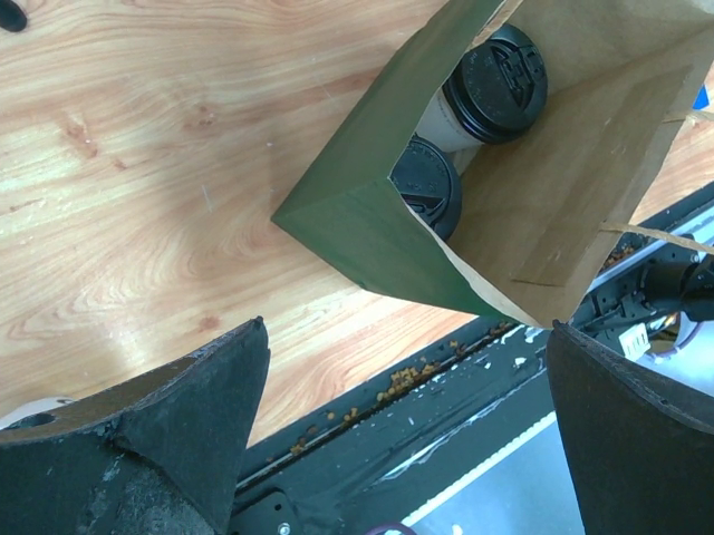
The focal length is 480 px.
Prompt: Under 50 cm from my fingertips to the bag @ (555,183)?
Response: yep

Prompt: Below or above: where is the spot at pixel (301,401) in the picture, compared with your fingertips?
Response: below

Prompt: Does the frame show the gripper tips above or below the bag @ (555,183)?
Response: below

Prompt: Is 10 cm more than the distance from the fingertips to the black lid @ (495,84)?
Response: nope

